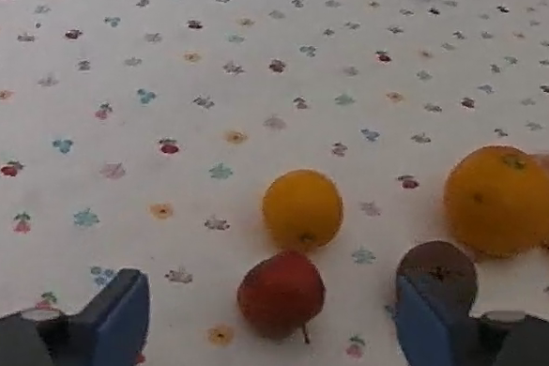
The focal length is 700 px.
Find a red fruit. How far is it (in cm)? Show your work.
Position in the image: (282, 294)
Endpoints: (245, 317), (318, 271)
Apparent span = √((318 − 245)² + (317 − 271)²) = 86 px
Physical span ≈ 2.3 cm
Depth = focal length × physical span / apparent span = 700 × 2.3 / 86 = 18.7 cm
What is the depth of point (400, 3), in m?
0.379
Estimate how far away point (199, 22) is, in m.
0.318
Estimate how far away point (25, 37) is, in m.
0.281
